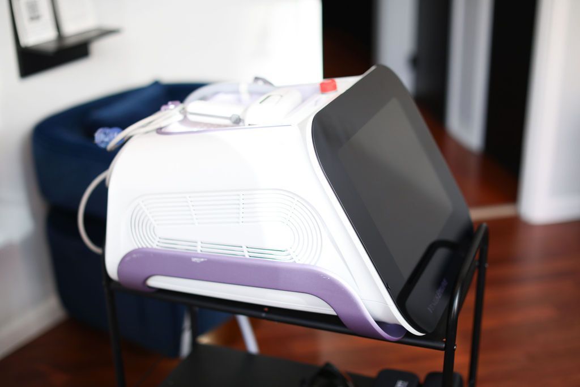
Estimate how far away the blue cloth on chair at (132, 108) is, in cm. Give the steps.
Edge pixels: (83, 124), (168, 94)
Actual size: about 29.4 cm
Size in pixels = sqrt((168 - 83)^2 + (124 - 94)^2) = 90 px
Focal length: about 620 px
Distance = focal length * actual size / size in pixels = 620 * 29.4 / 90 = 202.5 cm
